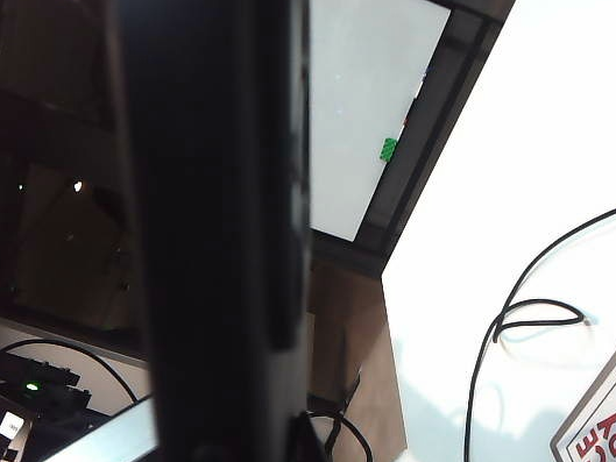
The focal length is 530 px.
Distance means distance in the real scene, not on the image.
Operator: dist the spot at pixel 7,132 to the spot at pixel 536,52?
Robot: A straight line from the spot at pixel 7,132 to the spot at pixel 536,52 would be 3.23 meters long.
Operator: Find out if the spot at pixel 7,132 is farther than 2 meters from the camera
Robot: Yep
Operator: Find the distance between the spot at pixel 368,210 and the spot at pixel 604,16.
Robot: The spot at pixel 604,16 lies at a distance from the spot at pixel 368,210 of about 2.43 meters.
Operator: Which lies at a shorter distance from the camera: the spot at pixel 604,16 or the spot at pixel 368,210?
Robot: Of the spot at pixel 368,210 and the spot at pixel 604,16, the one nearer the lens is the spot at pixel 604,16.
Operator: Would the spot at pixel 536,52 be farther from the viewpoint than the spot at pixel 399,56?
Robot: Nope
